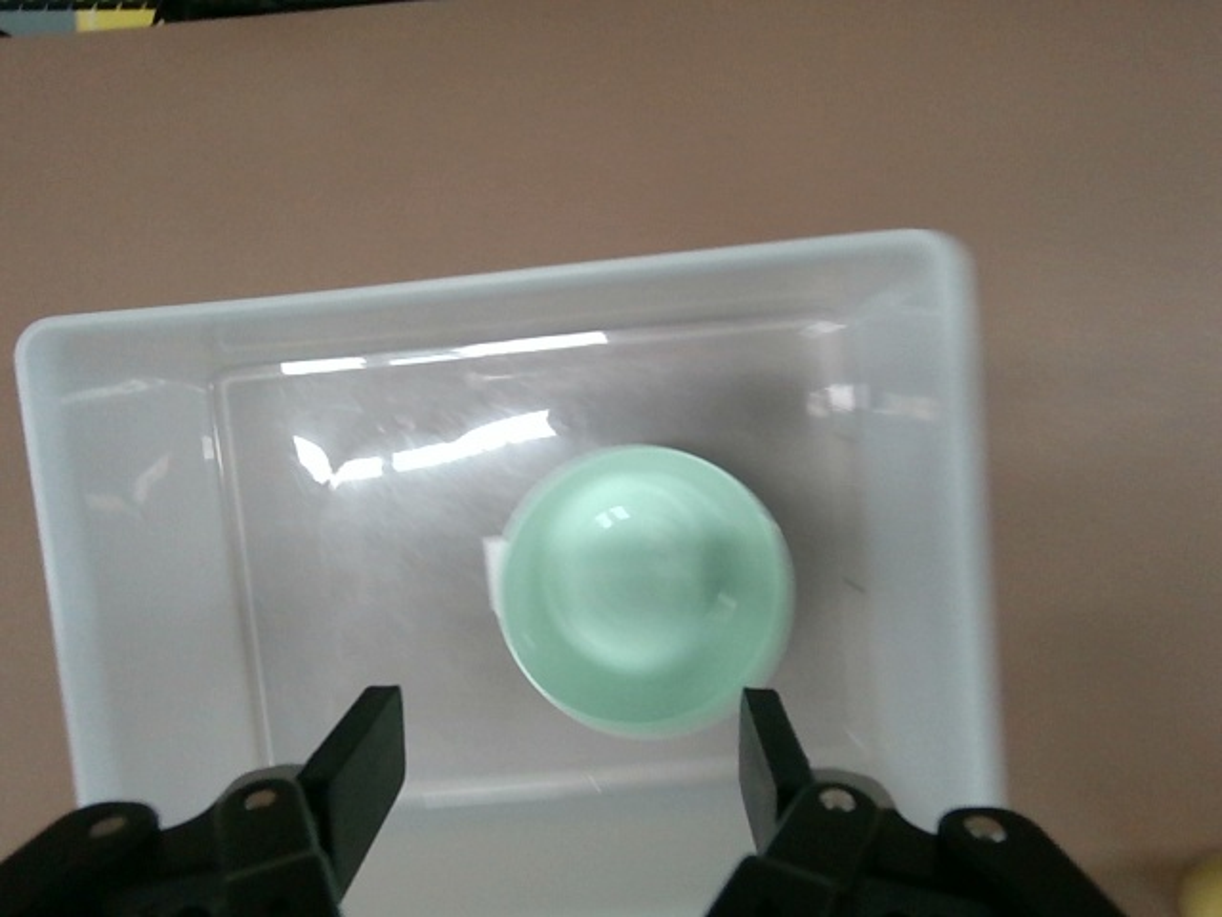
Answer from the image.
Input: Edge to edge, how wide is the mint-green bowl? [centimetres] No need to be exact.
Output: 13 centimeters
Input: Depth estimate for the mint-green bowl, please. [centimetres] No need to be exact.
Output: 36 centimeters
